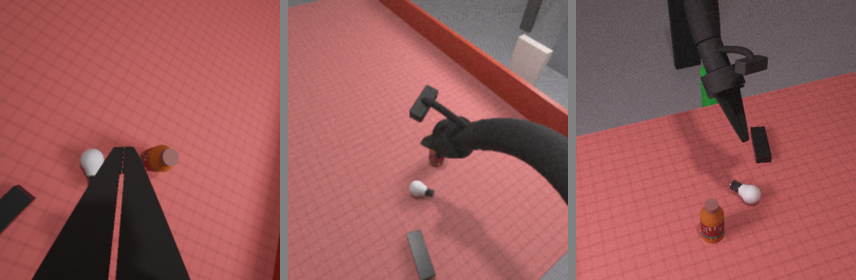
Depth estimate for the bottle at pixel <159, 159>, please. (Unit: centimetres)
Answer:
about 28.8 cm
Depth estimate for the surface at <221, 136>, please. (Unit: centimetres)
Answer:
about 44.7 cm
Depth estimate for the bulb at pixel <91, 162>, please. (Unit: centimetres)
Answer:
about 30.3 cm
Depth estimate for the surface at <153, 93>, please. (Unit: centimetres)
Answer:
about 41.2 cm
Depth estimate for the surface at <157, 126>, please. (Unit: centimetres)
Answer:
about 40.0 cm
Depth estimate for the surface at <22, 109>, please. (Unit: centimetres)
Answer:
about 32.4 cm
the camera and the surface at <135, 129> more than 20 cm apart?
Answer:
yes
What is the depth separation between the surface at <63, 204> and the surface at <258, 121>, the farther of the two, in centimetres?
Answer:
about 17.6 cm
